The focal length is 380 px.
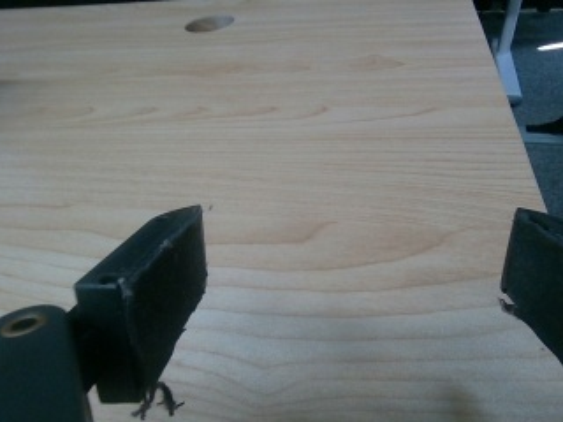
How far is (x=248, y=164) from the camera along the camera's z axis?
0.211m

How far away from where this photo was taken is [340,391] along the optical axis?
119 millimetres

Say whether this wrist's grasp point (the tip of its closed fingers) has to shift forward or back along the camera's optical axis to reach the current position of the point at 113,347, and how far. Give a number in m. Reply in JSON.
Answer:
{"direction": "back", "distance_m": 0.044}

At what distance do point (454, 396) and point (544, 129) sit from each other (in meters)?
1.333

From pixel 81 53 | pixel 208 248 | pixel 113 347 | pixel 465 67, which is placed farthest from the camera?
pixel 81 53

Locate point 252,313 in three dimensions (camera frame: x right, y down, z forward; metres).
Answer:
(-0.010, 0.038, 0.145)

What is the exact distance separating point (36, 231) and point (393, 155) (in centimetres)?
18.3

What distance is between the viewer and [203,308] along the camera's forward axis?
0.150m

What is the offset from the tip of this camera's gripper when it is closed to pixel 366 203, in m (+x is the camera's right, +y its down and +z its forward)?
(0.021, -0.010, 0.065)

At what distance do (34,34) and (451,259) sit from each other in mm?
491

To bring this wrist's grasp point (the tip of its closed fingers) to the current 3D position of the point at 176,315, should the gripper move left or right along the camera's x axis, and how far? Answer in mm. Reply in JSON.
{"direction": "left", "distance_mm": 41}

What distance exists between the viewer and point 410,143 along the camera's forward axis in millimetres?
203

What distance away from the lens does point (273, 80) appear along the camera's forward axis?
279 millimetres

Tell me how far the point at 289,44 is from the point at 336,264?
0.770ft

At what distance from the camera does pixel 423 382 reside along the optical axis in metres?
0.116

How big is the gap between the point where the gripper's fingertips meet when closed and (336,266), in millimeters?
45

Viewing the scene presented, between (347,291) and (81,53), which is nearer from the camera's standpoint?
(347,291)

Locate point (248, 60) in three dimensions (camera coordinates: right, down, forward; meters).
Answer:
(-0.025, -0.121, 0.310)

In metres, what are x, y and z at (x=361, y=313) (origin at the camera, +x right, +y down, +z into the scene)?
(0.029, 0.037, 0.137)

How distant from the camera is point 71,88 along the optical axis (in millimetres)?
317

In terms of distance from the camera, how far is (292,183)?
7.62 inches

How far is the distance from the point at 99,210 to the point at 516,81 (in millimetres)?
1532

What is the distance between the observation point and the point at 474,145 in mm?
194

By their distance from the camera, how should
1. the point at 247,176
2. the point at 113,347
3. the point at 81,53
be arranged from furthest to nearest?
the point at 81,53 > the point at 247,176 > the point at 113,347

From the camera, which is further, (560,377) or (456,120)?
(456,120)

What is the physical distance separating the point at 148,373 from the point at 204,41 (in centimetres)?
34.2

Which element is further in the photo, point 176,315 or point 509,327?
point 509,327
